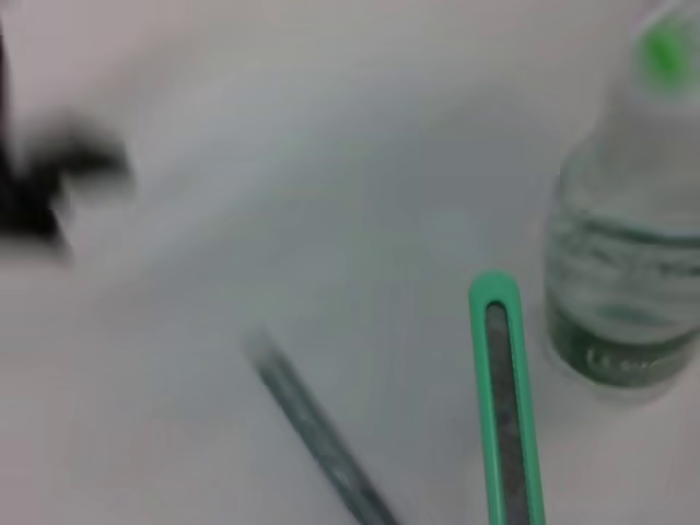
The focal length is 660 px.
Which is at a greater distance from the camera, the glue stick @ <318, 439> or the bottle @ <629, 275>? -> the glue stick
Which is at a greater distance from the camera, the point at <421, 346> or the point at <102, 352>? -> the point at <102, 352>
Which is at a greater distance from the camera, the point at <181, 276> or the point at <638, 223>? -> the point at <181, 276>
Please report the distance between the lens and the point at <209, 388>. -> 35.1 cm
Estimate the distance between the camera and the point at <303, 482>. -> 31.7 cm
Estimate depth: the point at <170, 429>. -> 34.8 cm
